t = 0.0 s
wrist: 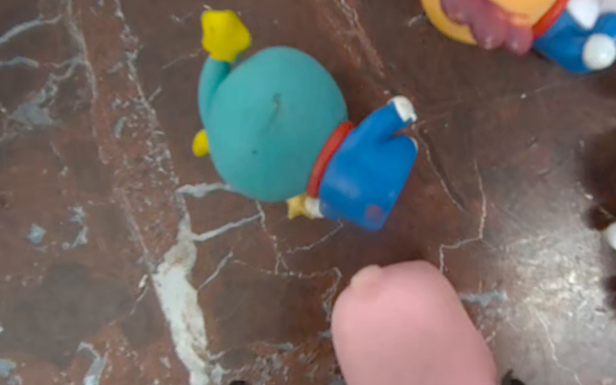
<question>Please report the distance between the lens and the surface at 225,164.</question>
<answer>8.6cm</answer>
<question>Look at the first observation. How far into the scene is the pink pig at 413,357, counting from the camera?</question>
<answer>8.4cm</answer>
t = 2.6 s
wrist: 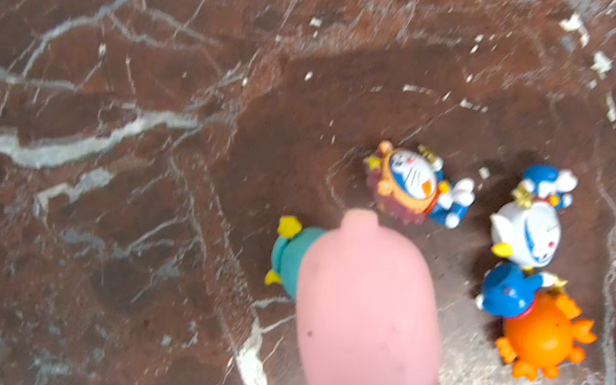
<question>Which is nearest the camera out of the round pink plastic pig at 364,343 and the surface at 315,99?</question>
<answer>The round pink plastic pig at 364,343</answer>
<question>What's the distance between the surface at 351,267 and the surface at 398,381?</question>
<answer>2.0cm</answer>
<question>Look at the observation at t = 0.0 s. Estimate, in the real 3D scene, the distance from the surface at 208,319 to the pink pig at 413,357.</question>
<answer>5.9cm</answer>
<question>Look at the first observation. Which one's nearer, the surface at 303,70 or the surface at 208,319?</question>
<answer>The surface at 303,70</answer>
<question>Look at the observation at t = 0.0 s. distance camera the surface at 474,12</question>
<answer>6.8cm</answer>
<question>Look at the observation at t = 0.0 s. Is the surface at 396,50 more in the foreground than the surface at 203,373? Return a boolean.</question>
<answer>True</answer>
